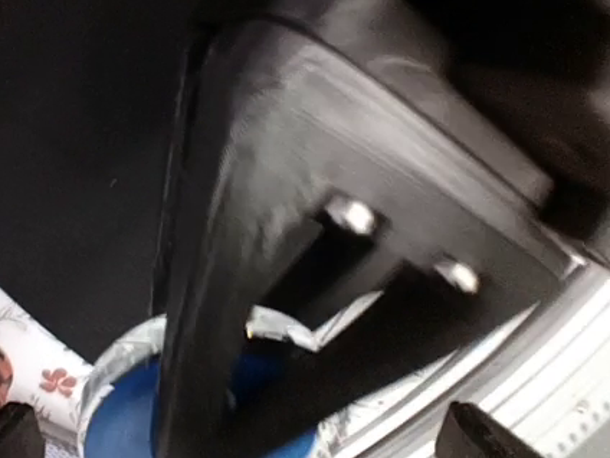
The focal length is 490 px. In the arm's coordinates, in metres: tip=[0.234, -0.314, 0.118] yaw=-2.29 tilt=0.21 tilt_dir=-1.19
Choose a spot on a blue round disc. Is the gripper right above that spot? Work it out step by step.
Blue round disc: pixel (118, 441)
Where the gripper would land: (239, 435)
Error right in the picture ≈ -0.024 m
Error up in the picture ≈ 0.007 m
Picture right, in the arm's axes = (cos(yaw), sin(yaw)) = (cos(-2.29), sin(-2.29)) = (-0.659, -0.752)
Picture up, in the arm's axes = (-sin(yaw), cos(yaw)) = (0.752, -0.659)
Move = error right × picture right + error up × picture up = -0.024 × (-0.659, -0.752) + 0.007 × (0.752, -0.659) = (0.021, 0.013) m
New position = tip + move = (0.234, -0.314) + (0.021, 0.013) = (0.255, -0.301) m
Length of the move = √(0.021² + 0.013²) = 0.025 m
Lined up (within 0.02 m)? 0.025 ≥ 0.02, so no
